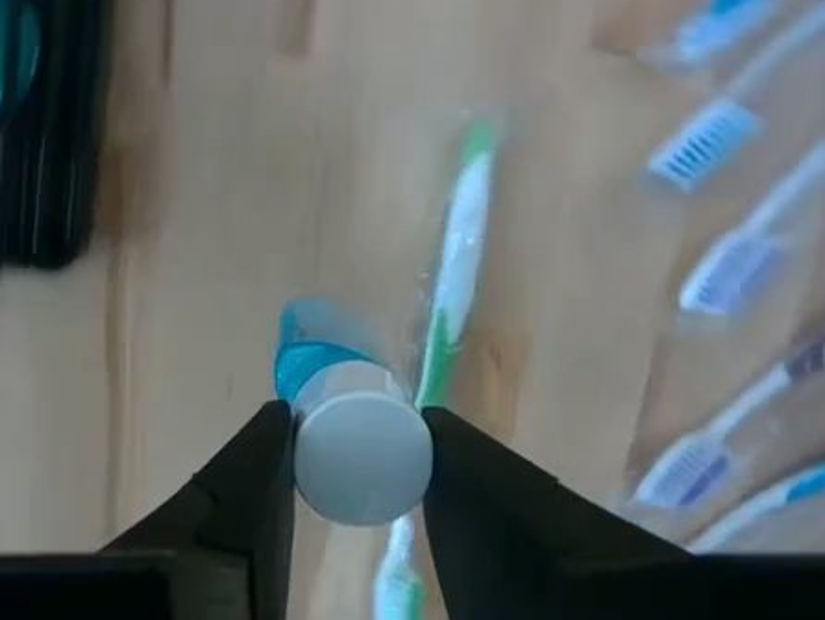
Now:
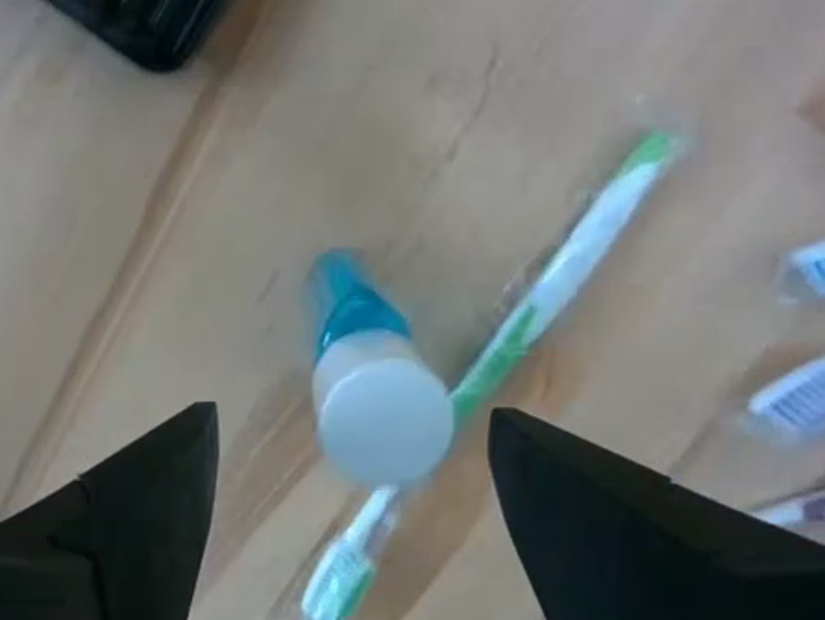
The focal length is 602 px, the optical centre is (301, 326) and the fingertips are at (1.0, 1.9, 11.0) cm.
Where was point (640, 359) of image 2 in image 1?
[565, 308]
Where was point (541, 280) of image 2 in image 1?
[439, 286]
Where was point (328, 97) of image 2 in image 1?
[203, 220]
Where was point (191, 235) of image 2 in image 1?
[151, 369]
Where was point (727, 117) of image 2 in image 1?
[530, 84]
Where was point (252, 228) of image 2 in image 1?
[196, 341]
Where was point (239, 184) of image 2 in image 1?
[168, 314]
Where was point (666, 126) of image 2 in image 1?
[484, 114]
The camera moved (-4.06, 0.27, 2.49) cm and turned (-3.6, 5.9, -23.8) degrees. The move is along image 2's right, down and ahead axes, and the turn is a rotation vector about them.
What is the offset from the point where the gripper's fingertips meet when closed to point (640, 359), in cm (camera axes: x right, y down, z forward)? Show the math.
Match in image 1: (565, 308)
Lens distortion: small
Corrected for the turn = (565, 308) rotated by (3.6, -5.9, 23.8) degrees = (488, 364)
Shift in x = 488 - 640 = -152 px
Pixels from centre = 488 - 301 = 187 px
Depth = (focal length · move right - pixels from centre · move ahead) / shift = (602 · (-4.06) - 187 · 2.49) / (-152) = (-2444.12 - 465.63) / (-152) = -2909.75 / (-152) = 19.1 cm
Right of the camera ≈ 10.9 cm
Down from the camera ≈ 1.1 cm
Offset = (right, down, depth) - fingertips = (10.9, 1.1, 19.1) - (1.0, 1.9, 11.0) = (9.9, -0.8, 8.1) cm
Would the fingertips close on that exact spot? no
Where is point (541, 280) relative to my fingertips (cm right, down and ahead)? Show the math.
Match in image 1: (439, 286)
Lens distortion: small
Corrected for the turn = (439, 286) rotated by (3.6, -5.9, 23.8) degrees = (389, 296)
Shift in x = 389 - 541 = -152 px
Pixels from centre = 389 - 301 = 88 px
Depth = (focal length · move right - pixels from centre · move ahead) / shift = (602 · (-4.06) - 88 · 2.49) / (-152) = (-2444.12 - 219.12) / (-152) = -2663.24 / (-152) = 17.5 cm
Right of the camera = (x - centre x) · depth / focal length = (541 - 301) · 17.5 / 602 = 7.0 cm
Down from the camera = (y - centre y) · depth / focal length = (280 - 326) · 17.5 / 602 = -1.3 cm
Offset = (right, down, depth) - fingertips = (7.0, -1.3, 17.5) - (1.0, 1.9, 11.0) = (6.0, -3.2, 6.5) cm
Would the fingertips close on that exact spot? no
